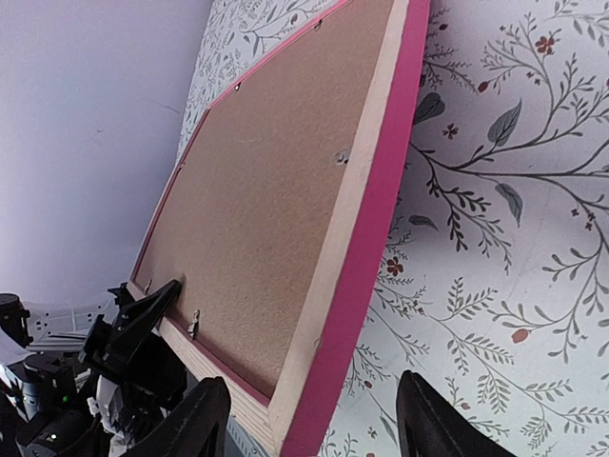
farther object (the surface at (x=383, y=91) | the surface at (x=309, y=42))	The surface at (x=309, y=42)
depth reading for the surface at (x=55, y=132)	58.2 cm
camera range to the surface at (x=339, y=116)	16.4 cm
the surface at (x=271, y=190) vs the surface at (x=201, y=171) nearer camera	The surface at (x=271, y=190)
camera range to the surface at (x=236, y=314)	16.7 cm
